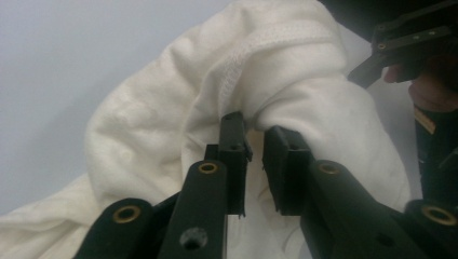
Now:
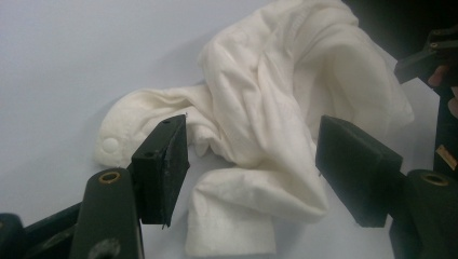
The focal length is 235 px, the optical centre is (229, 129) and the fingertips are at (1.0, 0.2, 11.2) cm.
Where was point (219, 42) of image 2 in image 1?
[101, 130]
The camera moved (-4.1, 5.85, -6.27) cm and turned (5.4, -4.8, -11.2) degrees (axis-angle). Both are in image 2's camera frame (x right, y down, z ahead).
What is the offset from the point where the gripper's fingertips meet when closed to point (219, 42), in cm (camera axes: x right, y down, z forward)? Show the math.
Same point in image 1: (101, 130)
Lens distortion: small
With the camera's turn undone = (101, 130) rotated by (-5.4, 4.8, 11.2) degrees = (125, 130)
Shift in x = 125 - 219 = -94 px
Pixels from centre = 125 - 229 = -104 px
Depth = (focal length * move right - pixels from centre * move ahead) / shift = (235 * (-4.1) - (-104) * (-6.27)) / (-94) = (-963.5 - 652.08) / (-94) = -1615.58 / (-94) = 17.2 cm
Right of the camera = (x - centre x) * depth / focal length = (219 - 229) * 17.2 / 235 = -0.7 cm
Down from the camera = (y - centre y) * depth / focal length = (42 - 129) * 17.2 / 235 = -6.4 cm
Offset = (right, down, depth) - fingertips = (-0.7, -6.4, 17.2) - (1.0, 0.2, 11.2) = (-1.7, -6.6, 6.0) cm
Would the fingertips close on that exact spot? no
